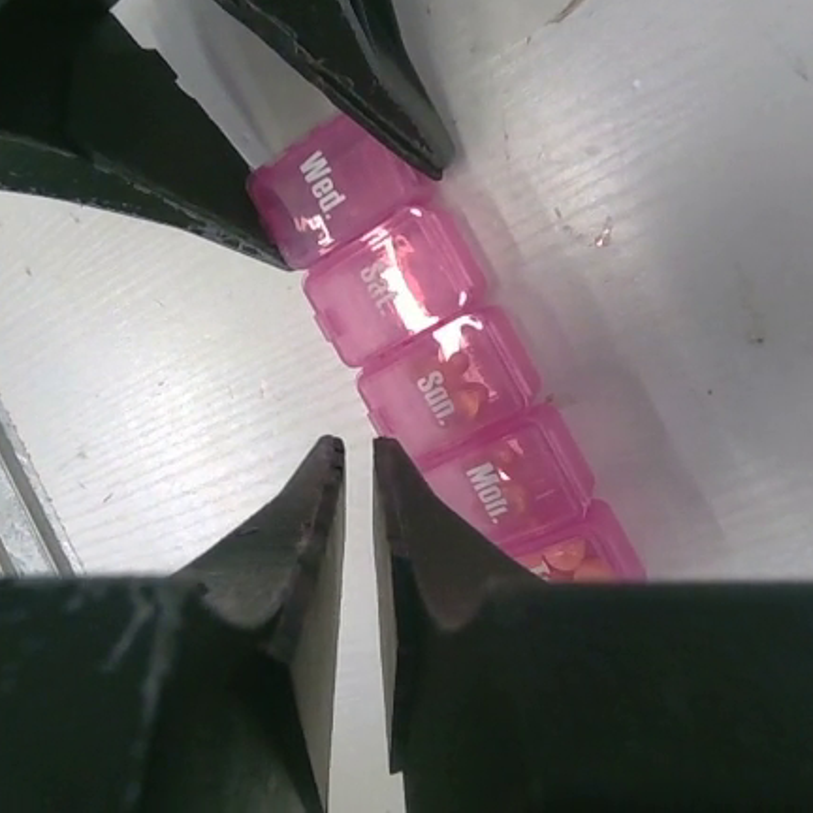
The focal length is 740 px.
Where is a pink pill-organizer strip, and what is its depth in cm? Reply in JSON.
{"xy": [394, 281], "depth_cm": 17.7}
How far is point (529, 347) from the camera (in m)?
0.191
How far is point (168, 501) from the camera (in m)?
0.248
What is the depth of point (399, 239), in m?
0.176
